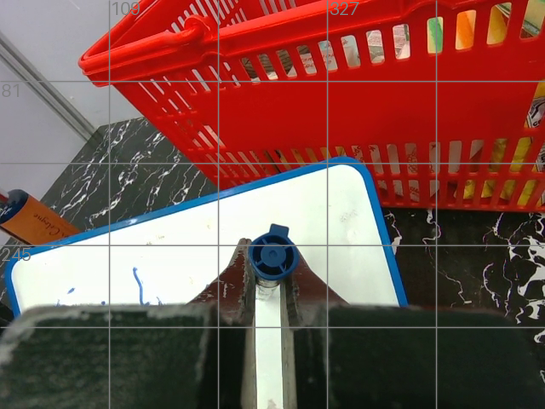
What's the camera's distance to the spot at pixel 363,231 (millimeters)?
227 mm
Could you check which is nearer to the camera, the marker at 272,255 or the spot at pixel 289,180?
the marker at 272,255
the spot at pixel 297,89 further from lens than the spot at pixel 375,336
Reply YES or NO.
YES
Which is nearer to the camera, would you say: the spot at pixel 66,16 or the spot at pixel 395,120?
the spot at pixel 395,120
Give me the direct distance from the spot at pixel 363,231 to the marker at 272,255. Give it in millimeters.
139 mm
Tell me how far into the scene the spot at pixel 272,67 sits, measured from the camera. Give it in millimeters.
254 mm
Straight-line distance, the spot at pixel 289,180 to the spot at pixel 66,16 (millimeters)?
632 mm
